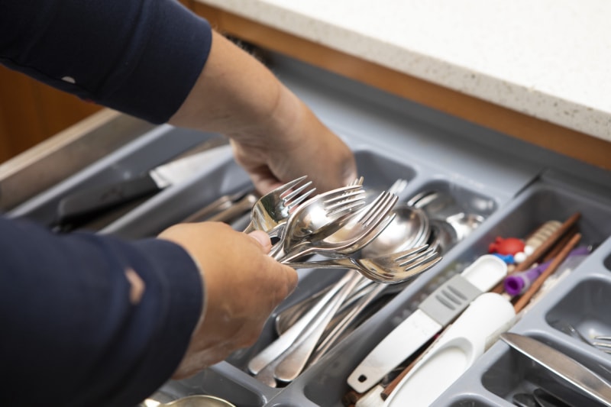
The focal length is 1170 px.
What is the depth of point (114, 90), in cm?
88.8
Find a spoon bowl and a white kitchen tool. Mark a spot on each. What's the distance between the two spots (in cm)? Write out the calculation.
Spoon bowl: at (400, 232), depth: about 96.9 cm
White kitchen tool: at (428, 320), depth: about 89.7 cm
Difference across the image: about 6.7 cm
Depth difference = 96.9 - 89.7 = 7.2 cm
Total distance = sqrt(difference across the image^2 + depth difference^2) = sqrt(6.7^2 + 7.2^2) = 9.8 cm
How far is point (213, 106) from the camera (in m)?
0.927
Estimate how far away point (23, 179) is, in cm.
102.9
